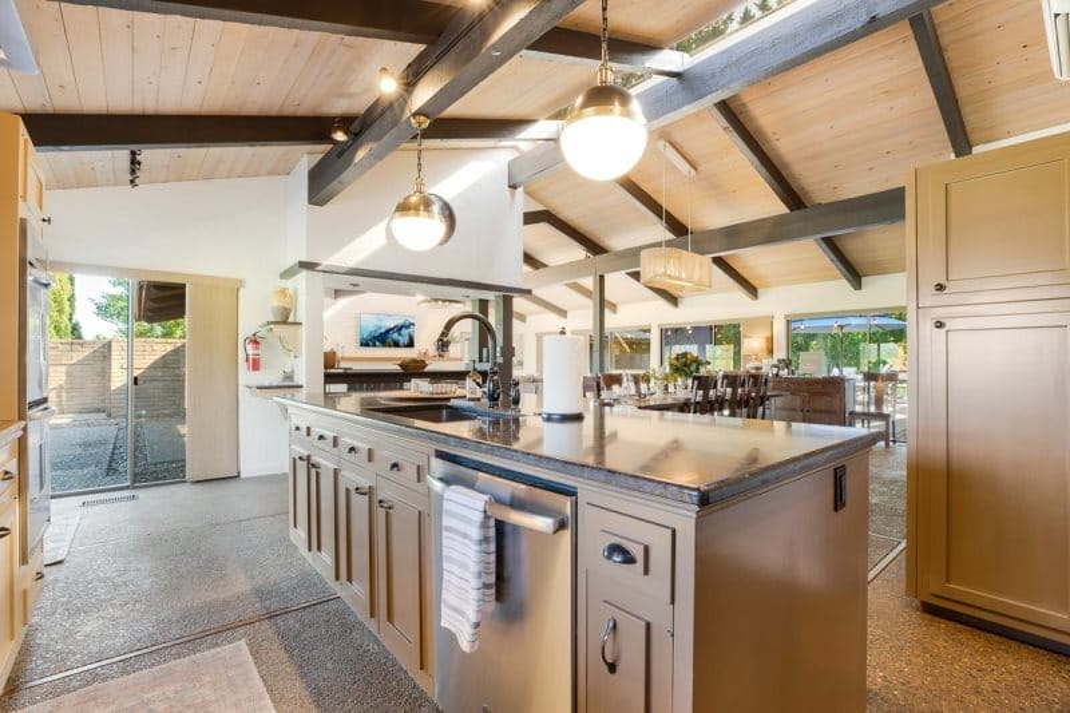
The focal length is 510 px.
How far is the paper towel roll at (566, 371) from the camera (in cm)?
186.2
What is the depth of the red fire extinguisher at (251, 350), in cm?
519.9
